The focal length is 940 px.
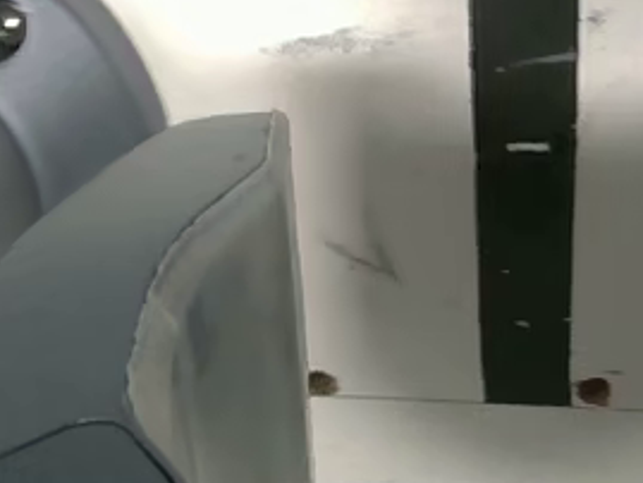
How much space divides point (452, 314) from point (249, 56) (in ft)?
0.24

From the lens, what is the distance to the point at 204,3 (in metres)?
0.18

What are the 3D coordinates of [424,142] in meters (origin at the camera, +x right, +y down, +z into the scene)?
(0.021, -0.020, 0.191)

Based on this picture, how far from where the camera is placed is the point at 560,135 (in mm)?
186

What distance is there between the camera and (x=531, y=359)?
0.22 meters

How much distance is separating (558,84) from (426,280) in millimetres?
54

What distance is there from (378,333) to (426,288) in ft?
0.06

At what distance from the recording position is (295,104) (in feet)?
0.63

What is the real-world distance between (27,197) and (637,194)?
12.2 centimetres

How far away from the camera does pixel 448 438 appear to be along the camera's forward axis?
23.6 cm

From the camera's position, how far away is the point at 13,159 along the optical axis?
0.591 ft

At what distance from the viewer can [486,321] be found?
21.4 centimetres

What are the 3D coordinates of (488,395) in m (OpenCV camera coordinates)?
(0.040, 0.037, 0.226)

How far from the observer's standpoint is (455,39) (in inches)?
7.02

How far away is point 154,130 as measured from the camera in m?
0.19

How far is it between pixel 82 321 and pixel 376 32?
0.371ft

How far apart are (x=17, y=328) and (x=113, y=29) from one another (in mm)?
115

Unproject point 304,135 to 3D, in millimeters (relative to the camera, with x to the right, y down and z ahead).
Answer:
(-4, -22, 195)
